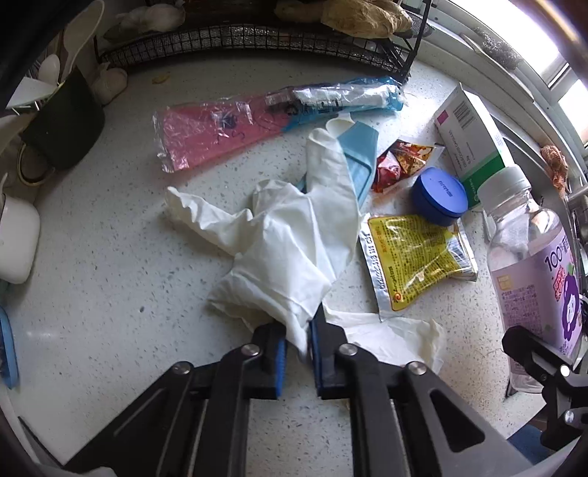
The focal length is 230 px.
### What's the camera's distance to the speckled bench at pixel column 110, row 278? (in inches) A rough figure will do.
about 5 in

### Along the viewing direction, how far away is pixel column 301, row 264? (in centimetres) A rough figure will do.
about 10 cm

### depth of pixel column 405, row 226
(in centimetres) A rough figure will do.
about 14 cm

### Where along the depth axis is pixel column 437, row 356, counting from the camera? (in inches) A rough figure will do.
about 5 in

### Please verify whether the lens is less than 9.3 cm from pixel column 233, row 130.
no

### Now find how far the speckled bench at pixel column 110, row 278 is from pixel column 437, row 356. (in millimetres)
about 243 mm

